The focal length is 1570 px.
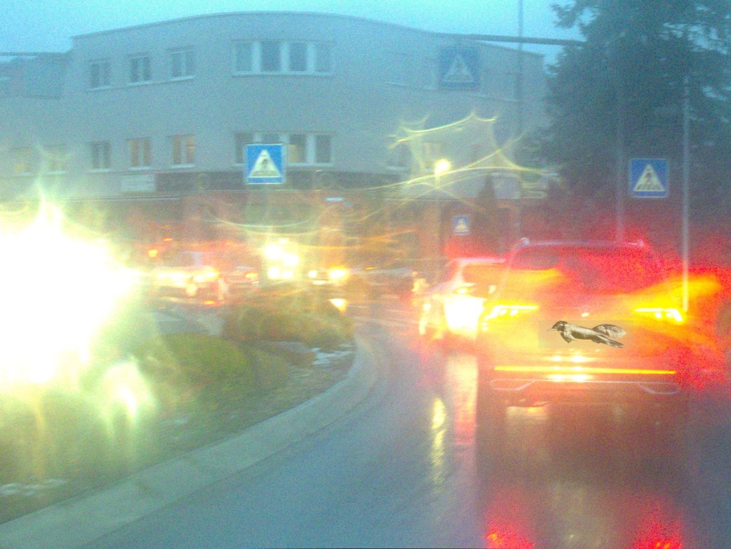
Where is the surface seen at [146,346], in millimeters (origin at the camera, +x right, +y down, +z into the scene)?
(-1844, 601, 13216)

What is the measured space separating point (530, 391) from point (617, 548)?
4.60 feet

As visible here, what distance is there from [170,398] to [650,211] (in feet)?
68.1

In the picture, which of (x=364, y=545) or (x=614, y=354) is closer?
(x=364, y=545)

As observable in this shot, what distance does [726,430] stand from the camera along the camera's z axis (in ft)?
40.4

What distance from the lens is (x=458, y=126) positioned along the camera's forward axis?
68.0 m

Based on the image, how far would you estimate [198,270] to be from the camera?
35.3m

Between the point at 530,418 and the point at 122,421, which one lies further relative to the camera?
the point at 530,418

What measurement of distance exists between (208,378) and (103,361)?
1409 mm

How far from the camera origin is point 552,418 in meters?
12.4

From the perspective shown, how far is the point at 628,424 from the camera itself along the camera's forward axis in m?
12.3

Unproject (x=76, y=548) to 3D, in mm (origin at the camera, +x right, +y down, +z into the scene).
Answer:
(-1452, 1364, 7869)

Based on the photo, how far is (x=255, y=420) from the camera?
1196 centimetres

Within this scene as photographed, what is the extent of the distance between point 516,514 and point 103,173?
2258 inches

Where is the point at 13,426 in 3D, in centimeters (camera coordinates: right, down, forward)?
(-214, 92, 955)

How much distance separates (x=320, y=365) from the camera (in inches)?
691

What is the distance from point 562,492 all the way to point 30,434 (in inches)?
187

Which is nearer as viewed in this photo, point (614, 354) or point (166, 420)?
point (166, 420)

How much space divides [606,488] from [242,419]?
2.92 meters

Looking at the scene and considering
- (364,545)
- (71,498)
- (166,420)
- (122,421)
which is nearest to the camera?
(364,545)

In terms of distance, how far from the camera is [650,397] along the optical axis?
12293mm

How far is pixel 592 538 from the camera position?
1240 cm

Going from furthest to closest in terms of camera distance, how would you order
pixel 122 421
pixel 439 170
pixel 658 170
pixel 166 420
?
pixel 439 170 → pixel 658 170 → pixel 166 420 → pixel 122 421
